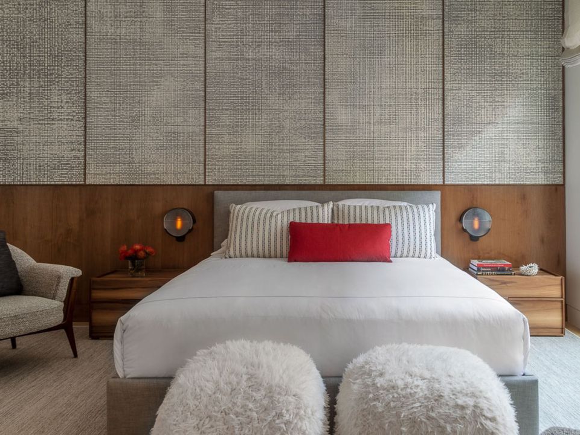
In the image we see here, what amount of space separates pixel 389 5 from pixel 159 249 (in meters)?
2.78

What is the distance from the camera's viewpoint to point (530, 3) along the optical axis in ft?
11.3

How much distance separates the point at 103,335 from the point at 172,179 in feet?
4.28

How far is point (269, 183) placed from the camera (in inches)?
142

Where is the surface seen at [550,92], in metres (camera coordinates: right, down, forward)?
(2.15, -1.04, 3.43)

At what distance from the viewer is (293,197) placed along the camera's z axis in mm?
3529

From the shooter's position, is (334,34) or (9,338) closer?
(9,338)

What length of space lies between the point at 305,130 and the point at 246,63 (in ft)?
2.39

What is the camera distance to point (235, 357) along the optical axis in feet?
4.94

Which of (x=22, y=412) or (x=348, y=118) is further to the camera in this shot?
(x=348, y=118)

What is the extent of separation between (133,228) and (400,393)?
2.90 meters

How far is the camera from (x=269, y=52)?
3.57 metres

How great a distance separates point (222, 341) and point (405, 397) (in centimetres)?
75

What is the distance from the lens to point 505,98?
3451 mm

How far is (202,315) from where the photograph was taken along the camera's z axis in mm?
1758

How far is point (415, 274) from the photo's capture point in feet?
7.49

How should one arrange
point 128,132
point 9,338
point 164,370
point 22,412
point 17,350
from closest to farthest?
1. point 164,370
2. point 22,412
3. point 9,338
4. point 17,350
5. point 128,132

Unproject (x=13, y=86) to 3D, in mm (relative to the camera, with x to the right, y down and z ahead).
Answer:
(-2260, -1079, 3706)

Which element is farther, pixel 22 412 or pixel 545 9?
pixel 545 9

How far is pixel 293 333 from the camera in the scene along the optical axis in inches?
67.7

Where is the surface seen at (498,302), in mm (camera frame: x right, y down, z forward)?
(874, 359, 1759)

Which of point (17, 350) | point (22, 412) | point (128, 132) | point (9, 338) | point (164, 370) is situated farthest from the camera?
point (128, 132)

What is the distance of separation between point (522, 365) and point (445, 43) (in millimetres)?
2738
